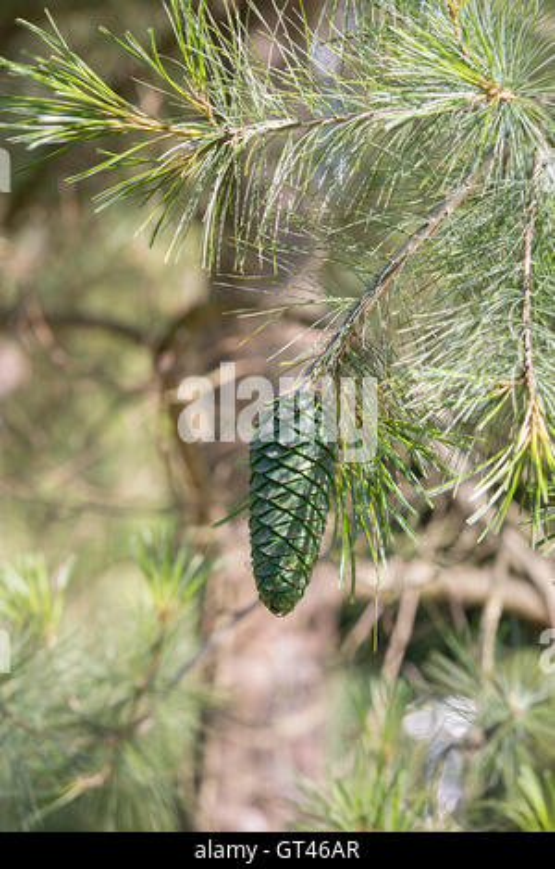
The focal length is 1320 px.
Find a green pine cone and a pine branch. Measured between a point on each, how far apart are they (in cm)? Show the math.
Green pine cone: pixel (289, 500), depth ≈ 68.2 cm
Pine branch: pixel (394, 270), depth ≈ 71.6 cm
Offset across the image ≈ 13.5 cm
Depth offset = 71.6 - 68.2 = 3.4 cm
Total distance = sqrt(offset across the image^2 + depth offset^2) = sqrt(13.5^2 + 3.4^2) = 13.9 cm
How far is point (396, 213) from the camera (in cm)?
81.8
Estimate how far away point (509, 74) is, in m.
0.731
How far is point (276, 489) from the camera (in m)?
0.686
